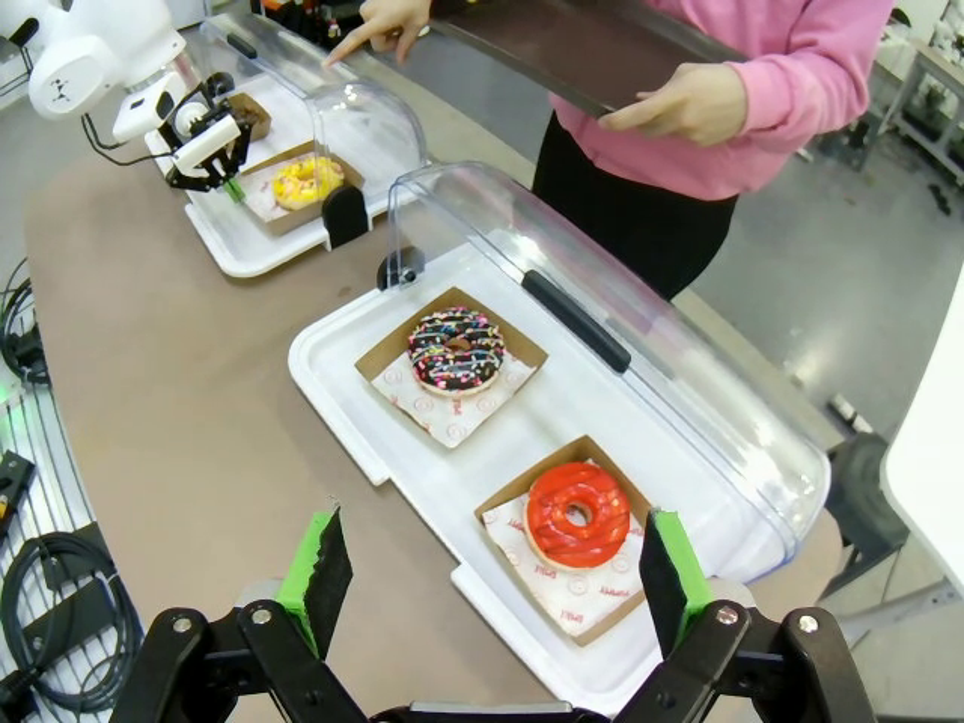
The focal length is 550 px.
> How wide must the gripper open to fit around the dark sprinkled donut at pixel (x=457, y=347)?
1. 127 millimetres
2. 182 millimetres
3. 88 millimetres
3.
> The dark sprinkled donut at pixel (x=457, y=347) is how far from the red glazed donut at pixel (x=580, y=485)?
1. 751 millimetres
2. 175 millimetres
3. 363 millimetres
2.
